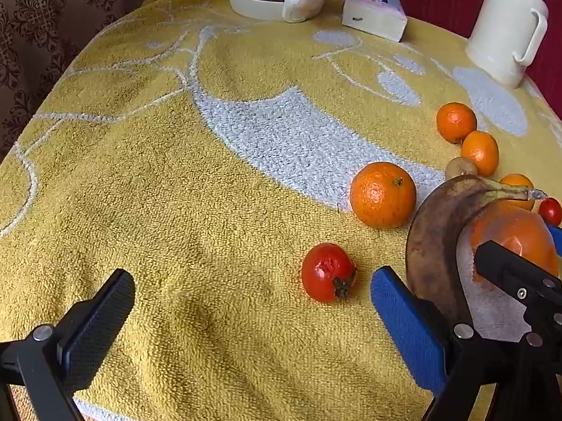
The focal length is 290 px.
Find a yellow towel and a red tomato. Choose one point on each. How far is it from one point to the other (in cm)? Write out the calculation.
Yellow towel: at (197, 148), depth ≈ 19.8 cm
Red tomato: at (327, 266), depth ≈ 12.5 cm
Gap in the image plane ≈ 9.4 cm
Depth gap = 19.8 - 12.5 = 7.3 cm
Straight-line distance = √(gap in the image plane² + depth gap²) = √(9.4² + 7.3²) = 11.9 cm
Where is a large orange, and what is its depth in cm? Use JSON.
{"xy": [382, 193], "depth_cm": 14.5}
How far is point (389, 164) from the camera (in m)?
0.156
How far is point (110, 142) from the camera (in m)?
0.197
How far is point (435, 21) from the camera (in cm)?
69.0
